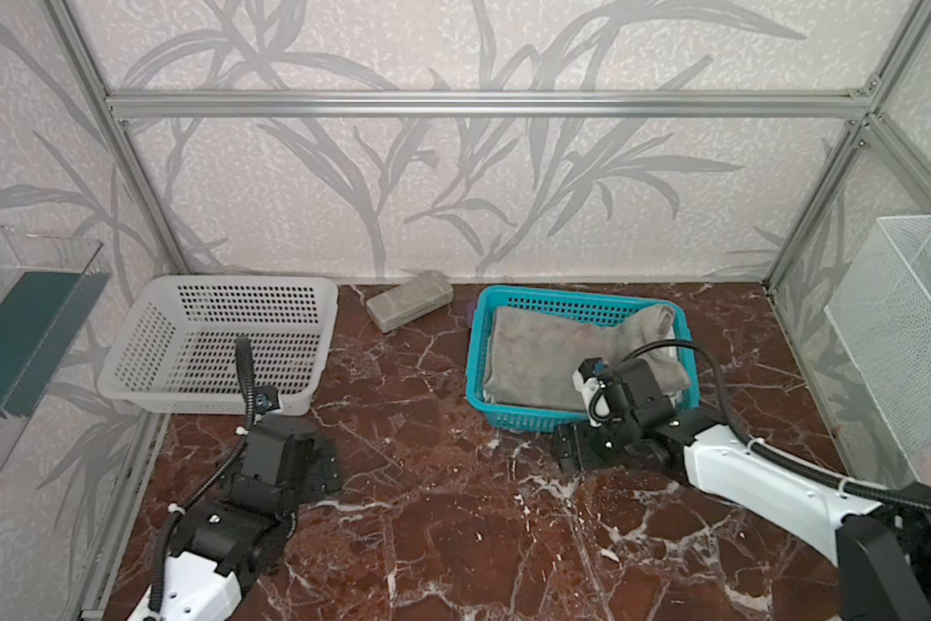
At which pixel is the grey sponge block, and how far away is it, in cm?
(429, 291), 119.5 cm
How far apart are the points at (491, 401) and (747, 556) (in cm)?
43.7
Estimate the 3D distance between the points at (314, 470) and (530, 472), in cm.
38.3
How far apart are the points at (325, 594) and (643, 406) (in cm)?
50.9
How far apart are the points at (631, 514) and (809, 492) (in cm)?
44.4
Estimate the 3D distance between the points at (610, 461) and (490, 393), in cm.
25.2
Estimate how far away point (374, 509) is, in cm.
94.0
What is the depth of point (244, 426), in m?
0.606
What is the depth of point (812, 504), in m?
0.509
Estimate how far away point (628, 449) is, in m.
0.700
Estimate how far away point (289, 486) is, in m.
0.620
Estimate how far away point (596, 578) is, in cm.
87.4
